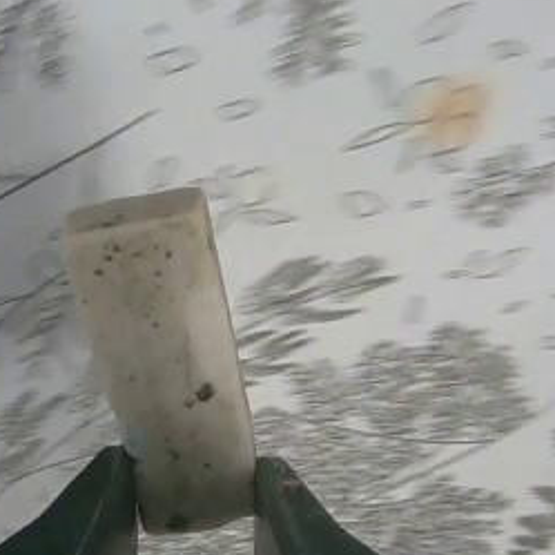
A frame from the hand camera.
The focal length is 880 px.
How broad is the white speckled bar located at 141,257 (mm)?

About 20 mm, judging by the image.

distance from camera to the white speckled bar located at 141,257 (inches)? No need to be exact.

5 in, roughly.

